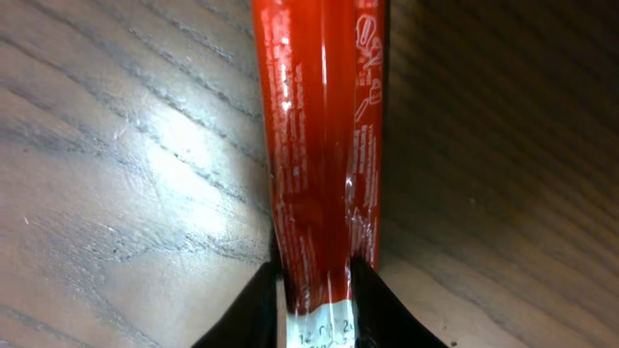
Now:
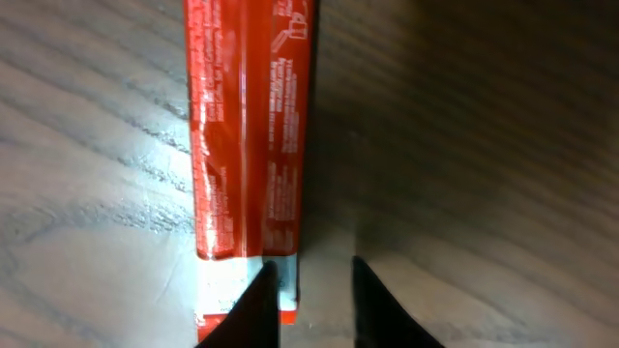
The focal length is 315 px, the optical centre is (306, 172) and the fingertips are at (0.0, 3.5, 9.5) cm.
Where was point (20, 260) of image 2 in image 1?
[112, 276]
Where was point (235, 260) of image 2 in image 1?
[323, 307]
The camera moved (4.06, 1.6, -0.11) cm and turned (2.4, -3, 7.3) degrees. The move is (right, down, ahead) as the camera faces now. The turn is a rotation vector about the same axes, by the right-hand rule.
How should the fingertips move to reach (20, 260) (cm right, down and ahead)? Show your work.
Same point in image 1: (112, 276)
Lens distortion: small
With the camera's turn undone = (112, 276) rotated by (-2.4, 3, -7.3) degrees = (146, 310)
Shift in x = 146 - 20 = 126 px
Pixels from centre = 146 - 306 = -160 px
Depth = (focal length * move right - pixels from centre * move ahead) / shift = (315 * 4.06 - (-160) * (-0.11)) / 126 = (1278.9 - 17.6) / 126 = 1261.3 / 126 = 10.0 cm
Right of the camera = (x - centre x) * depth / focal length = (20 - 306) * 10.0 / 315 = -9.1 cm
Down from the camera = (y - centre y) * depth / focal length = (260 - 172) * 10.0 / 315 = 2.8 cm
Offset = (right, down, depth) - fingertips = (-9.1, 2.8, 10.0) - (0.0, 3.5, 9.5) = (-9.1, -0.7, 0.5) cm
Would the fingertips close on that exact spot? no
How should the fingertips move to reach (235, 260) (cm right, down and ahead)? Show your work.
Same point in image 1: (323, 307)
Lens distortion: small
With the camera's turn undone = (323, 307) rotated by (-2.4, 3, -7.3) degrees = (358, 319)
Shift in x = 358 - 235 = 123 px
Pixels from centre = 358 - 306 = 52 px
Depth = (focal length * move right - pixels from centre * move ahead) / shift = (315 * 4.06 - 52 * (-0.11)) / 123 = (1278.9 - (-5.72)) / 123 = 1284.62 / 123 = 10.4 cm
Right of the camera = (x - centre x) * depth / focal length = (235 - 306) * 10.4 / 315 = -2.3 cm
Down from the camera = (y - centre y) * depth / focal length = (260 - 172) * 10.4 / 315 = 2.9 cm
Offset = (right, down, depth) - fingertips = (-2.3, 2.9, 10.4) - (0.0, 3.5, 9.5) = (-2.3, -0.6, 0.9) cm
Would the fingertips close on that exact spot? maybe
